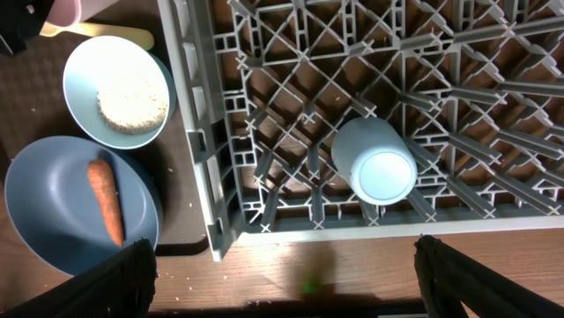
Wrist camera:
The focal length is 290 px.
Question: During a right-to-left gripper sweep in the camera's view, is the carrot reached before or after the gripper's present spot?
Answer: after

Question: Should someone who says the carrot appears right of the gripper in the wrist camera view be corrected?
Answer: yes

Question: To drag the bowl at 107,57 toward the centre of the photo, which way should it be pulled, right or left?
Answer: right

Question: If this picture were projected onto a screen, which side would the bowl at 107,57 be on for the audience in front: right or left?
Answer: left

